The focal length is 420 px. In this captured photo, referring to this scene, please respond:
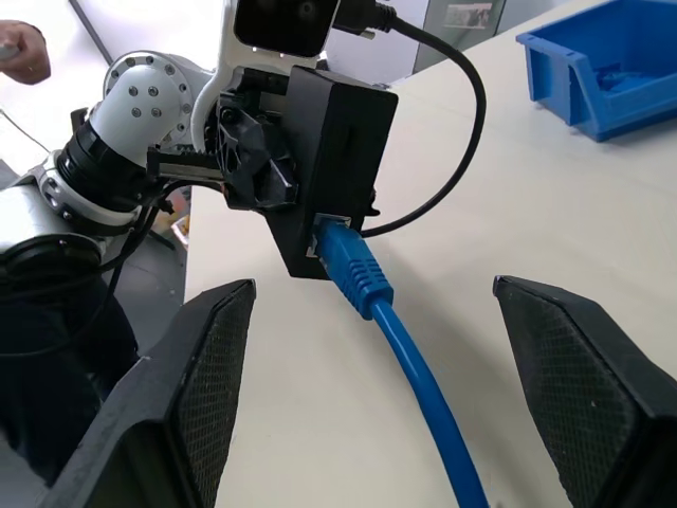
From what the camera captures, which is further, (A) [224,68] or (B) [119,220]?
(B) [119,220]

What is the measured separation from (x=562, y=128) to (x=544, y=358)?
386mm

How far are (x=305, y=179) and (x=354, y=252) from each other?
0.097 ft

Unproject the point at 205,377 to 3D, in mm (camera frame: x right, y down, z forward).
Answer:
(-21, 20, 67)

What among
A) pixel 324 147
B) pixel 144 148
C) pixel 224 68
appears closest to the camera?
pixel 324 147

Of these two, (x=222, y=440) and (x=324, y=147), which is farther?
(x=324, y=147)

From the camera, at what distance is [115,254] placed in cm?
30.0

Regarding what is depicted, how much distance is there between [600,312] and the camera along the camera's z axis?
0.243ft

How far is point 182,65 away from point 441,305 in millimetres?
222

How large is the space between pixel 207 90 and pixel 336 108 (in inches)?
3.69

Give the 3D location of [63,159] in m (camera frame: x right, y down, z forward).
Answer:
(-0.167, -0.058, 0.257)

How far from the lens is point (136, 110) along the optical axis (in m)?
0.246

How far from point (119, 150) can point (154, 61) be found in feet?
0.187

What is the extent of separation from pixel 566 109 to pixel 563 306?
37.8 centimetres

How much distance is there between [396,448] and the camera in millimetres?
206

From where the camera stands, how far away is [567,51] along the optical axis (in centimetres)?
35.0

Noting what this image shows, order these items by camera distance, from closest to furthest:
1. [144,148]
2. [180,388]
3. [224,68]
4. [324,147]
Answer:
[180,388] < [324,147] < [224,68] < [144,148]

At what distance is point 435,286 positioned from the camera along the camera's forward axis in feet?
0.957

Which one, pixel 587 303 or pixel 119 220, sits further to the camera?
pixel 119 220

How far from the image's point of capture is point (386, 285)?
0.108m

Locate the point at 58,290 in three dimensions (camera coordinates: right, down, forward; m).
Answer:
(-0.178, 0.024, 0.268)

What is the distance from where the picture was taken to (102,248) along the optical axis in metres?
0.288

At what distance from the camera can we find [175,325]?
0.250ft
